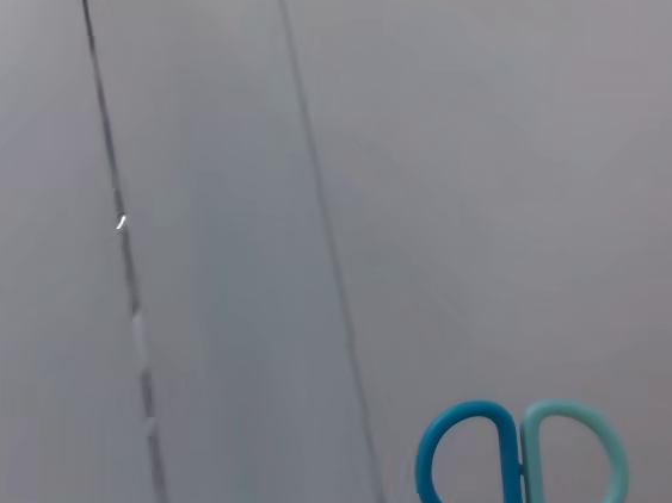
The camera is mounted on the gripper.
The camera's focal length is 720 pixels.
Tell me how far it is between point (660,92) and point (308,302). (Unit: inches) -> roughly 13.3 inches
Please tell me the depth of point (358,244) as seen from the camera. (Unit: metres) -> roughly 0.591 metres
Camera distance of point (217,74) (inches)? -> roughly 28.7 inches
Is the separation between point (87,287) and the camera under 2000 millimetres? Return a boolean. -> true
